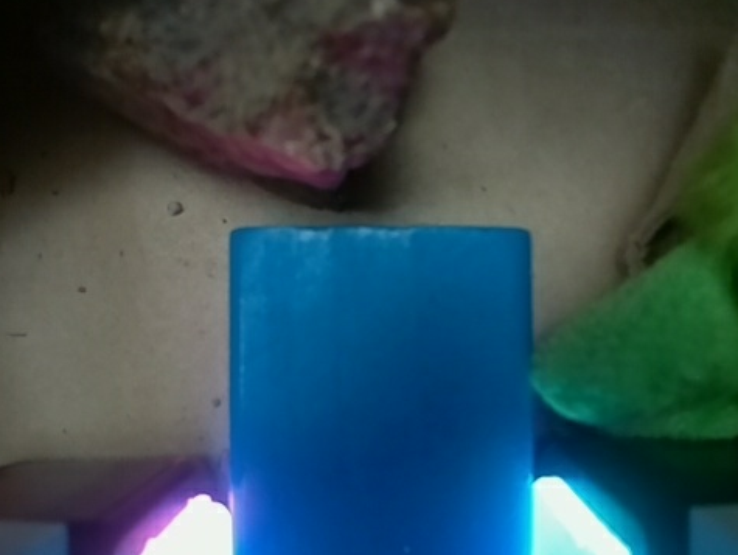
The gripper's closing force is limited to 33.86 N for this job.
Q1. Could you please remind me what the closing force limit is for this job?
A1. The closing force limit for this job is 33.86 N.

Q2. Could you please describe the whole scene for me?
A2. A smooth blue block-like object rises from the bottom centre of the view, with a bright glow on either side of it. Beyond it, a rough pink and grey chunk rests on a pale, speckled surface, and a fuzzy green item sits to the right. The corners of the picture are rather dark.

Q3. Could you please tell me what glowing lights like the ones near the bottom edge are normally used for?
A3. Lights like these are normally used to illuminate the area around them.

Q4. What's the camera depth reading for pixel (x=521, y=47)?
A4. 68 millimetres

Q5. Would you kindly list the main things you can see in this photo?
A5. I can see a blue block-like object, a rough pink and grey chunk, a fuzzy green item, two bright glowing areas and a pale beige surface.

